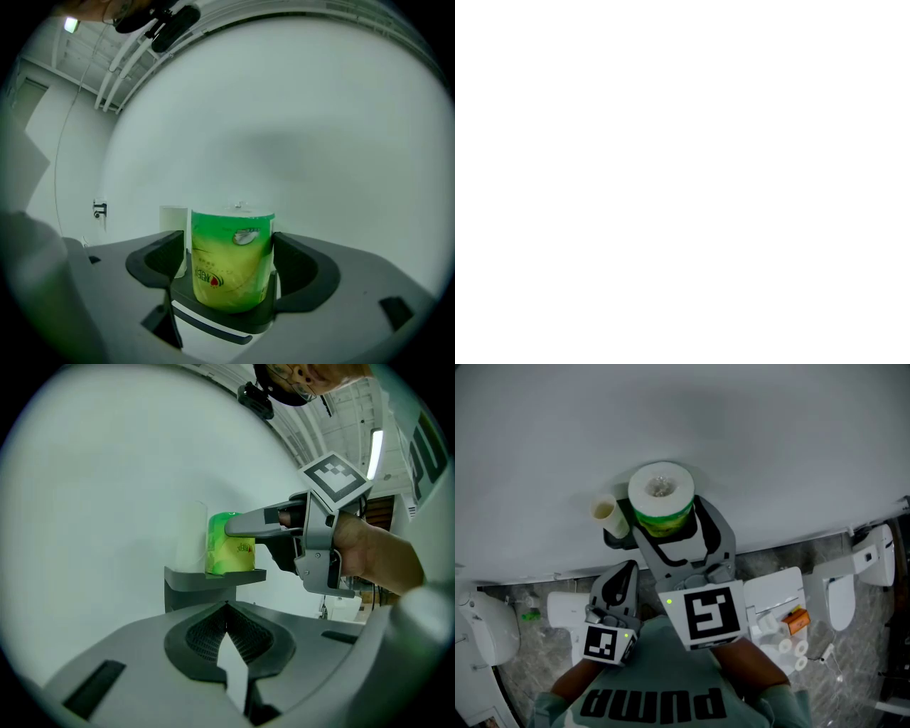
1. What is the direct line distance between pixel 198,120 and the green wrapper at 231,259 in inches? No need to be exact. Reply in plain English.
approx 11 inches
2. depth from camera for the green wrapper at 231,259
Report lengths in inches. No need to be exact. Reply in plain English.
About 3 inches.
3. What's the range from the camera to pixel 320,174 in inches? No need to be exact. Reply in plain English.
About 5 inches.
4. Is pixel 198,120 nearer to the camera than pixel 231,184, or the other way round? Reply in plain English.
That's pixel 231,184.
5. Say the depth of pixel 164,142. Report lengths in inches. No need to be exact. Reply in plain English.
11 inches.
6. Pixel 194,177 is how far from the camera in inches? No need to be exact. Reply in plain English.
Depth: 8 inches.
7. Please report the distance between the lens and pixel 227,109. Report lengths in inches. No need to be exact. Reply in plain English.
It's about 8 inches away.
